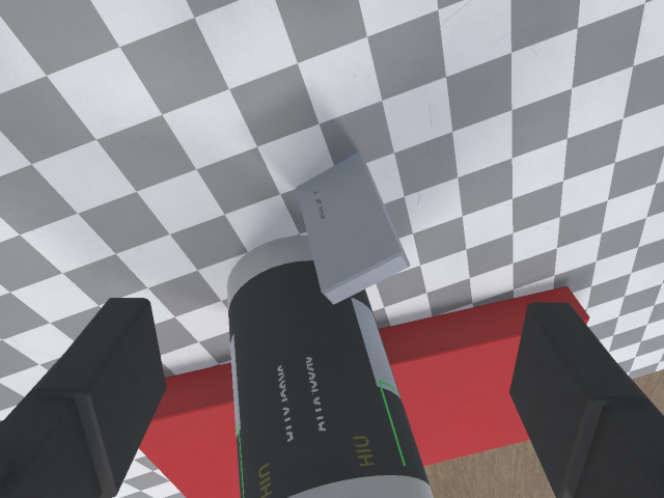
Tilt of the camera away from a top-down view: 46 deg
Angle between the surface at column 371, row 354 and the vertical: 0 deg
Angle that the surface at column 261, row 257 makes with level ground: 90 deg
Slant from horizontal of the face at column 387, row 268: 2 deg
